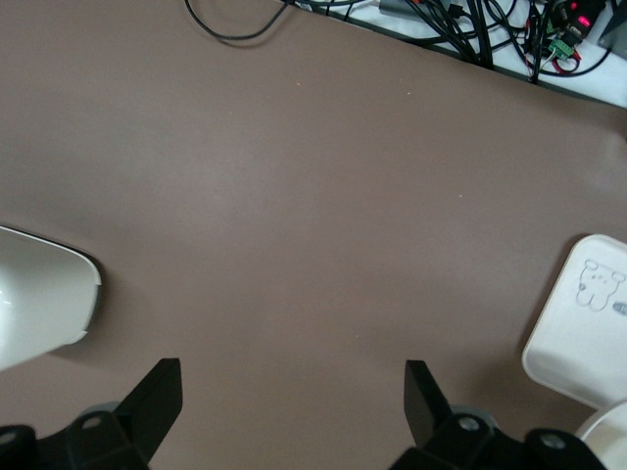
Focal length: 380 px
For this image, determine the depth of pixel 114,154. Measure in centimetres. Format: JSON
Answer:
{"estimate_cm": 54.2}
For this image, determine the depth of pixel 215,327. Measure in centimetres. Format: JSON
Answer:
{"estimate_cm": 54.5}
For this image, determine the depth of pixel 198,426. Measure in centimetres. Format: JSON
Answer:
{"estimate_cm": 55.0}
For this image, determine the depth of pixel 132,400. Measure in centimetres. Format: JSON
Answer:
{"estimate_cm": 11.8}
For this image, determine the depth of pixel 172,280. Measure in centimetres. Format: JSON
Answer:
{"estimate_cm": 54.5}
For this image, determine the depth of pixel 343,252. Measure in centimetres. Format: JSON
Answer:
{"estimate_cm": 53.6}
